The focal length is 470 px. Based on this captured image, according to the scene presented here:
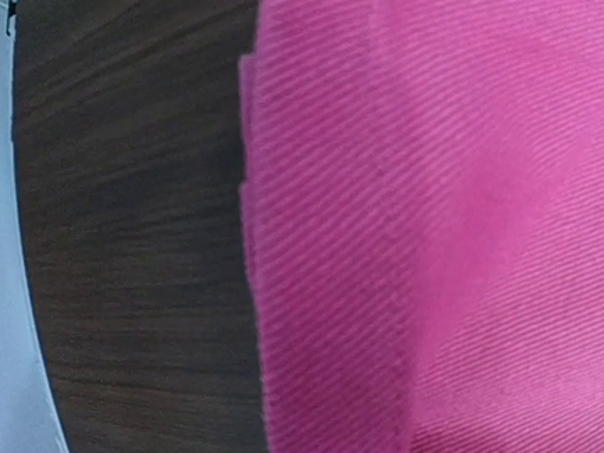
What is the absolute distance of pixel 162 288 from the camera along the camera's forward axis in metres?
0.159

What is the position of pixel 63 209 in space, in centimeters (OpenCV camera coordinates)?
(-9.7, -0.6, 17.4)

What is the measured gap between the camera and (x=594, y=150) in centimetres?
10.1

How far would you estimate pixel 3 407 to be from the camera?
0.185 m

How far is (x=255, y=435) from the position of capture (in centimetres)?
15.1

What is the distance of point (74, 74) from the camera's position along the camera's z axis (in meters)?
0.170

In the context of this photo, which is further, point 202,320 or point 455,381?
point 202,320

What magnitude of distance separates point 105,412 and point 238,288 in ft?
0.287

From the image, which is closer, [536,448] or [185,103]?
[536,448]

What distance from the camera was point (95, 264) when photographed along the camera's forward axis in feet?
0.555

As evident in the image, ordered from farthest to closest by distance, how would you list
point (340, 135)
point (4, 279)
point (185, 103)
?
1. point (4, 279)
2. point (185, 103)
3. point (340, 135)

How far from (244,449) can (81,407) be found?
7.9 cm

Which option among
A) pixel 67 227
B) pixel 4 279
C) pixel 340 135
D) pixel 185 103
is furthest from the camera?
pixel 4 279

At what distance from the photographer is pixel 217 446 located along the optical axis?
15.6 centimetres

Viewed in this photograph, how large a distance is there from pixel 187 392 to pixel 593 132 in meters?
0.153

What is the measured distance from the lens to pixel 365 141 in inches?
3.22

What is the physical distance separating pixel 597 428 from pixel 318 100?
0.329ft

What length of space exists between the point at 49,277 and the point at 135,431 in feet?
0.237

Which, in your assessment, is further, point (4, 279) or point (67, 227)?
point (4, 279)

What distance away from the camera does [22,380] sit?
0.639 feet

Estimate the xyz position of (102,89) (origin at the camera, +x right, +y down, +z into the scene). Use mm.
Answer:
(-78, -52, 166)

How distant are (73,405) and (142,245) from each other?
86 millimetres

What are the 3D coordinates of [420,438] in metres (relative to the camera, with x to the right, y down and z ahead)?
(0.026, 0.048, 0.096)
